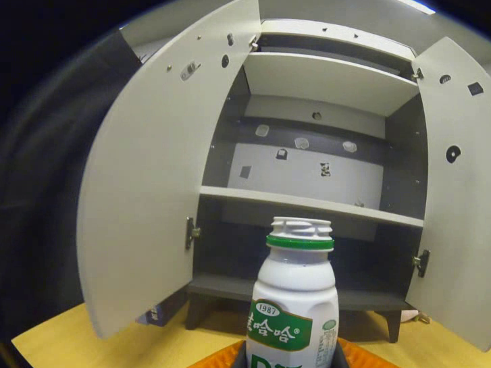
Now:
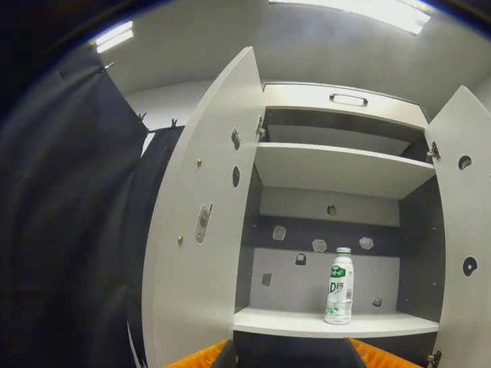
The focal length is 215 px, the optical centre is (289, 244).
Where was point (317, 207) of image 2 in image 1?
[302, 112]
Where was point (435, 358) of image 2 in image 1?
[422, 260]
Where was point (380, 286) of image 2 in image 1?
[363, 188]
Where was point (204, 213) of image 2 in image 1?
[193, 61]
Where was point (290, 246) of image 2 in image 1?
[272, 143]
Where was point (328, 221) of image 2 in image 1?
[312, 124]
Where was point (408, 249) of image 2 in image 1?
[392, 160]
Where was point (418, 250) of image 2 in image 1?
[402, 161]
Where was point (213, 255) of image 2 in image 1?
[192, 98]
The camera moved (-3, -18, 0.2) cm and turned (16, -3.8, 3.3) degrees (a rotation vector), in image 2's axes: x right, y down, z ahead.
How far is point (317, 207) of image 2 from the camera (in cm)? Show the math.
Same point in image 1: (302, 112)
Lens distortion: too large to triangulate
Depth: about 73.3 cm
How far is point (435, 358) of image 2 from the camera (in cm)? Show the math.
Same point in image 1: (422, 260)
Lens distortion: too large to triangulate
Depth: about 35.2 cm
